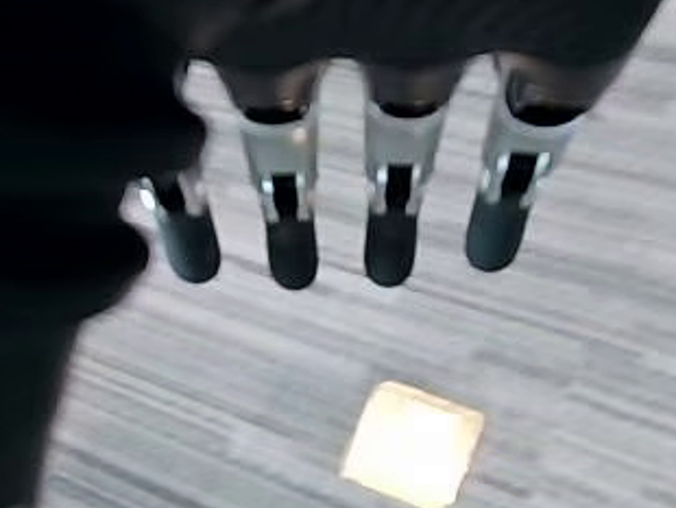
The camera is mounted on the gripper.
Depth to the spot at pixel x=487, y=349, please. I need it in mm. 653mm.
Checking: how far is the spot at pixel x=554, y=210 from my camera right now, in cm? 69cm.
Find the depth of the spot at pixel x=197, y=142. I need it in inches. 3in.
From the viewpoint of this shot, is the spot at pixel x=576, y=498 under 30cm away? No.
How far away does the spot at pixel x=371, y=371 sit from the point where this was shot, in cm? 67cm.
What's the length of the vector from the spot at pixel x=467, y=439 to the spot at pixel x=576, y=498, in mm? 107mm.
